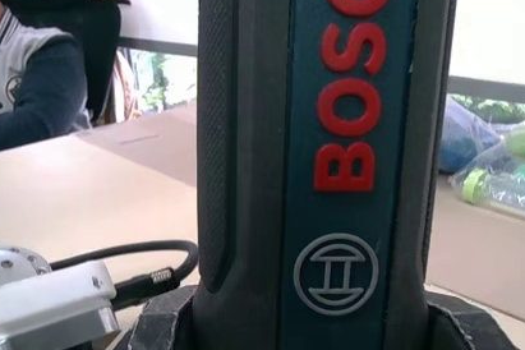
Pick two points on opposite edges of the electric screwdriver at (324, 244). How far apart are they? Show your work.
Real size ≈ 3.2 cm
Edge pixels: (199, 242), (427, 246)
Apparent size = sqrt((427 - 199)^2 + (246 - 242)^2) = 228 px
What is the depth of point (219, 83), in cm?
6.5
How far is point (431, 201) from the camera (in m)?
0.07
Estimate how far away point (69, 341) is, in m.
0.16
